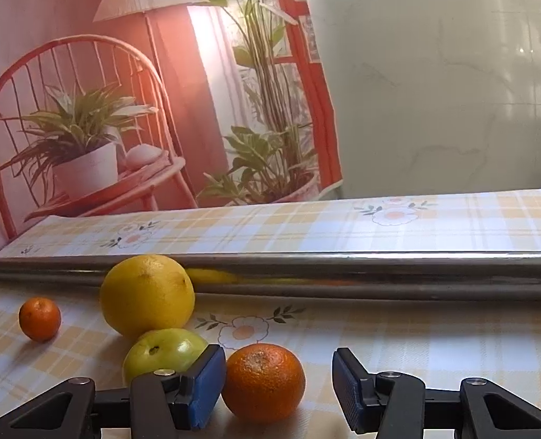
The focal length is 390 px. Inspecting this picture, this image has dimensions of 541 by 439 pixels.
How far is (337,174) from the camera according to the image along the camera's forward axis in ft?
3.998

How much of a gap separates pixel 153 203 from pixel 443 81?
3.060 feet

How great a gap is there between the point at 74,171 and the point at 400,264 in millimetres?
714

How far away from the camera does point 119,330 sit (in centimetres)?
22.3

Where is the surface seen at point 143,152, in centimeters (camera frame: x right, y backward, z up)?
(-27.5, -81.4, 14.9)

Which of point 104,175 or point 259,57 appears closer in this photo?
point 104,175

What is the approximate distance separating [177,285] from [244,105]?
799 millimetres

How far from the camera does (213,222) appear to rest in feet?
1.292

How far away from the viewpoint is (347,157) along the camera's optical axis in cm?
130.1

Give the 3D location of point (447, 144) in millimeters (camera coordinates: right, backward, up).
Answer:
(577, -1181, 260)

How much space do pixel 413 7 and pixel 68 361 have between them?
124.5 centimetres

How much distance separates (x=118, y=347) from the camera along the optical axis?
239mm

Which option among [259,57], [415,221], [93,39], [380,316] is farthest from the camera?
[259,57]

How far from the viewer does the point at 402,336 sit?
7.47 inches

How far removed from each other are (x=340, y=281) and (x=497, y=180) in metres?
1.205

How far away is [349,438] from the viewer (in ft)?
0.470

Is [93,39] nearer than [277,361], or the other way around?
[277,361]

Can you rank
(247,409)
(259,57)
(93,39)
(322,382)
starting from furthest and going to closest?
(259,57) → (93,39) → (322,382) → (247,409)

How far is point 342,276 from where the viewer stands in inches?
8.67

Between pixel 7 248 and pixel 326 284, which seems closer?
pixel 326 284

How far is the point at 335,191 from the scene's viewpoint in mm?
1237

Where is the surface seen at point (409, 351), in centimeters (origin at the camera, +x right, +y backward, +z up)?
(7.0, -17.9, -6.5)

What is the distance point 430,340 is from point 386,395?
0.104 m
